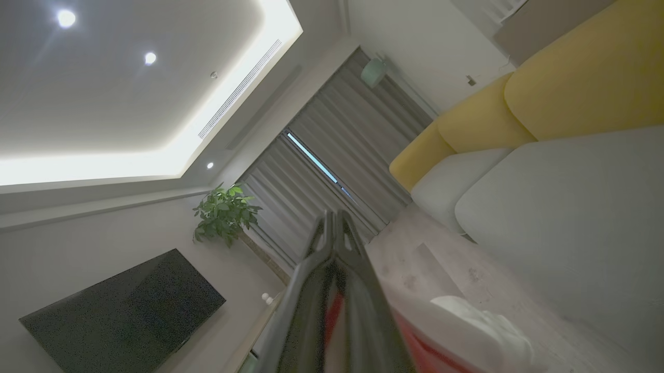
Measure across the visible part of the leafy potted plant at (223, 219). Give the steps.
Real size ≈ 62.2 cm
Opposite edges: (204, 197), (238, 236)
Size in the image = √((238 − 204)² + (236 − 197)²) = 52 px
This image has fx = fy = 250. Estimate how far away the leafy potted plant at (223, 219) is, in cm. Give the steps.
Distance = focal length × real size / size in the image = 250 × 62.2 / 52 = 299.0 cm
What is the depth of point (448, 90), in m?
2.40
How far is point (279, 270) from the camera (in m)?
3.15
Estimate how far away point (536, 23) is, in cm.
118.4
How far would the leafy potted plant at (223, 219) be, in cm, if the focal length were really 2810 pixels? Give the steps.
Distance = focal length × real size / size in the image = 2810 × 62.2 / 52 = 3361.2 cm
